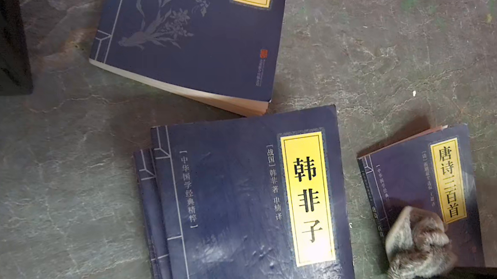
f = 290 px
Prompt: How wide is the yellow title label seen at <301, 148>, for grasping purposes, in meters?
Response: 0.030

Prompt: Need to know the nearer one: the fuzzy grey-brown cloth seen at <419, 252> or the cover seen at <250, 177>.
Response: cover

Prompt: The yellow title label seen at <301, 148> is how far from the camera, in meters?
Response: 0.208

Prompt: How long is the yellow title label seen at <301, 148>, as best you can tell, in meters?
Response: 0.090

